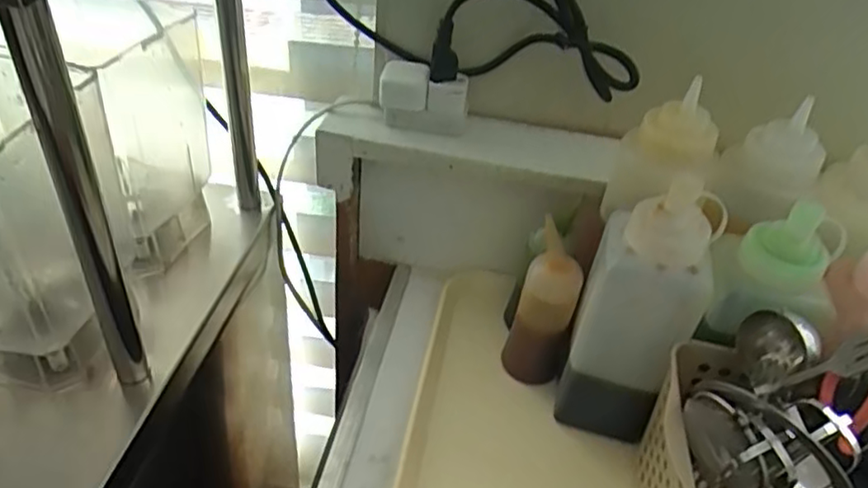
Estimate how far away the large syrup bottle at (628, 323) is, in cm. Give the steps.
Endpoints: (688, 172), (599, 435)
Real span ≈ 22.2 cm
Apparent span = √((688 − 599)² + (435 − 172)²) = 278 px
Focal length ≈ 640 px
Distance from the camera = focal length × real span ÷ apparent span = 640 × 22.2 ÷ 278 = 51.1 cm
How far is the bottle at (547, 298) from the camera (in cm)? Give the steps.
Endpoints: (554, 221), (508, 374)
Real span ≈ 14.5 cm
Apparent span = √((554 − 508)² + (374 − 221)²) = 160 px
Distance from the camera = focal length × real span ÷ apparent span = 640 × 14.5 ÷ 160 = 58.0 cm
